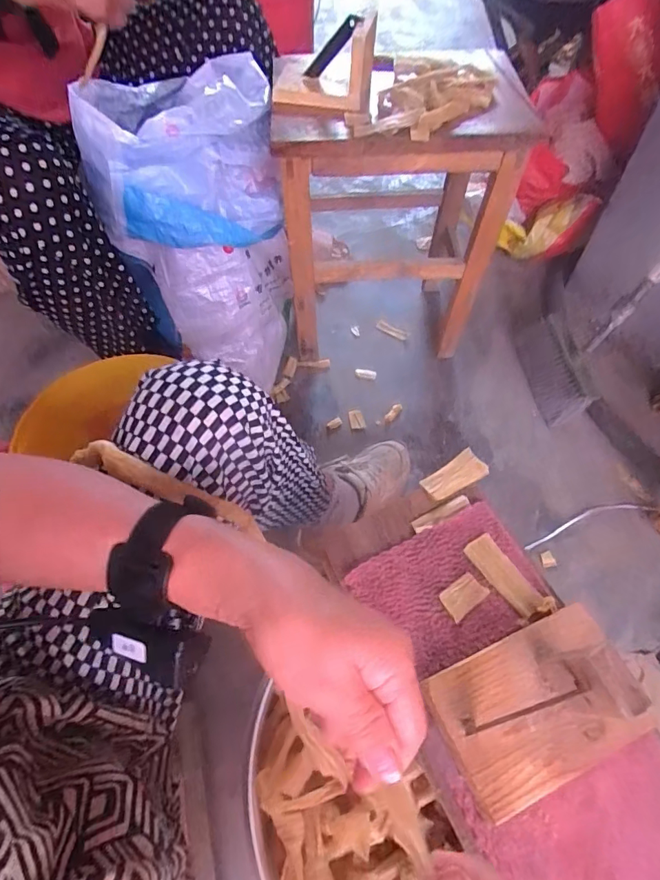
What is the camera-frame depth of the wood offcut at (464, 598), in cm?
38.3
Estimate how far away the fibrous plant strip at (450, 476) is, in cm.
44.8
